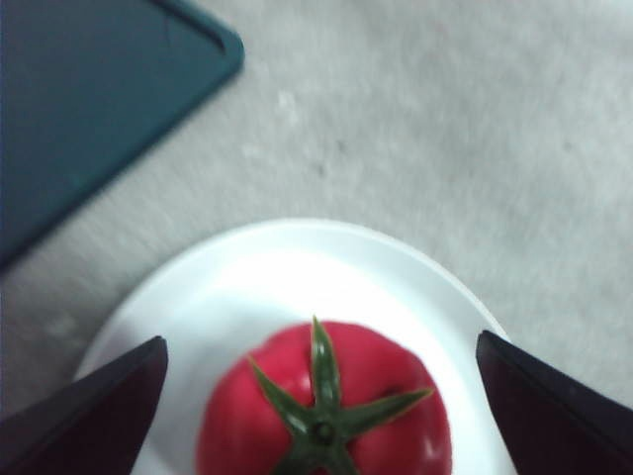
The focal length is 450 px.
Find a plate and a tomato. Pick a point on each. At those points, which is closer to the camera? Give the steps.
Plate: pixel (258, 279), depth: about 20.8 cm
Tomato: pixel (346, 403), depth: about 12.8 cm
Comparison: 12.8 < 20.8
Answer: tomato
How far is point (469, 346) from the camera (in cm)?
21.3
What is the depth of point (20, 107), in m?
0.230
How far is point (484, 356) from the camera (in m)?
0.117
